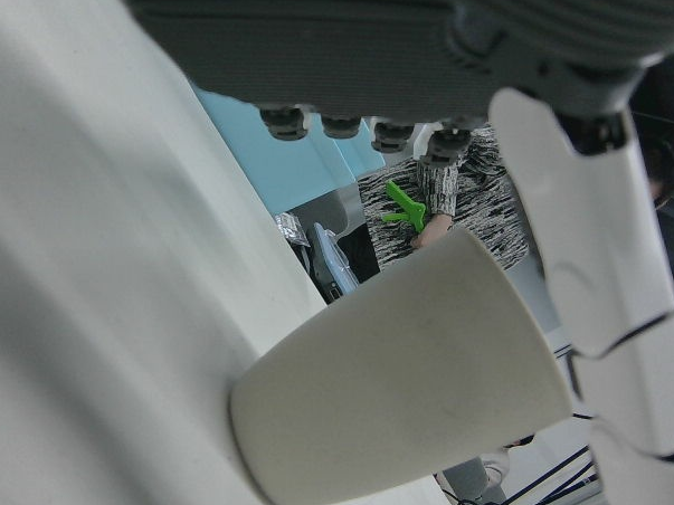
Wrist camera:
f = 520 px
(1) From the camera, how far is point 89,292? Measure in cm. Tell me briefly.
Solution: Maybe 14.7 cm.
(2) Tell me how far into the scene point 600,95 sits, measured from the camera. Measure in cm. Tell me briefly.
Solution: Looks like 6.6 cm.
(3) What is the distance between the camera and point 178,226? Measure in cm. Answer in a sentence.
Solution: It's about 24.2 cm away.
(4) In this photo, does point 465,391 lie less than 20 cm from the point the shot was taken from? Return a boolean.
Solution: True
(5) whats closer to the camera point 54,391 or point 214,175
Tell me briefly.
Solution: Point 54,391, I think.
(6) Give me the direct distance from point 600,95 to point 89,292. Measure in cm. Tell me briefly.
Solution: Somewhere around 13.5 cm.
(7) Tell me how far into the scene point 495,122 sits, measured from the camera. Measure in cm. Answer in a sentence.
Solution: I'd estimate 8.0 cm.
